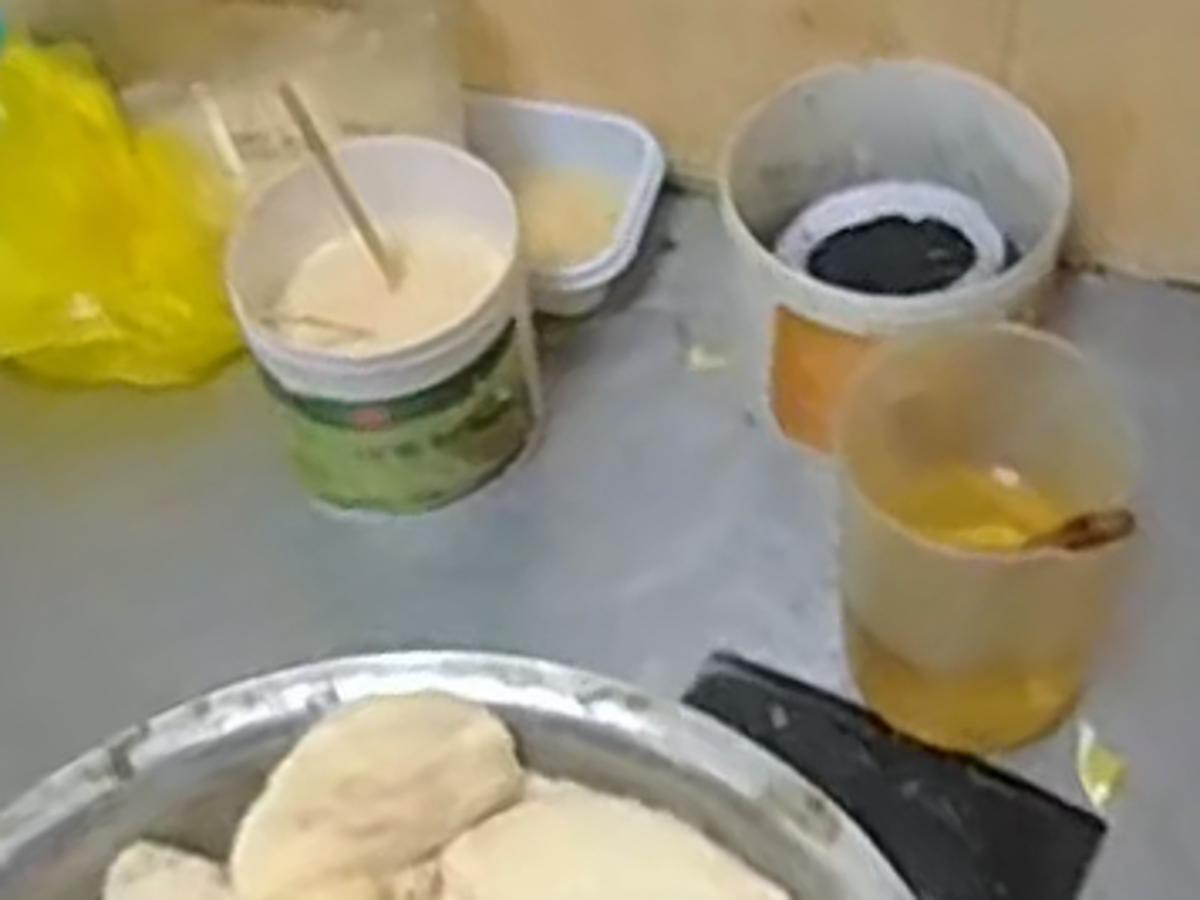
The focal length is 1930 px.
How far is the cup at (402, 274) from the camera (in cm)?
83.8
